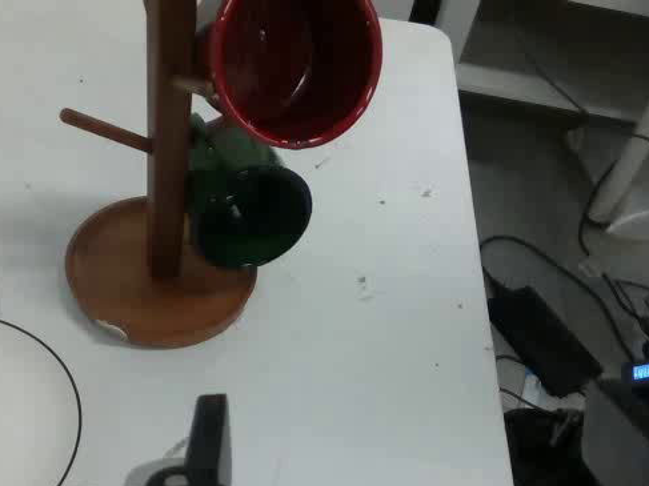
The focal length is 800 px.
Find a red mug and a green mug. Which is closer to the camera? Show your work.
Red mug: at (291, 67), depth ~ 52.3 cm
Green mug: at (249, 205), depth ~ 59.4 cm
Depths: 52.3 < 59.4
Closer: red mug
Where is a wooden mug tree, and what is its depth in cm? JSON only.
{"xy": [140, 280], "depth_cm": 62.2}
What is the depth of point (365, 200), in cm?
73.7
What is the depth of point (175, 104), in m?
0.495
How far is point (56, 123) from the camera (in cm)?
74.0
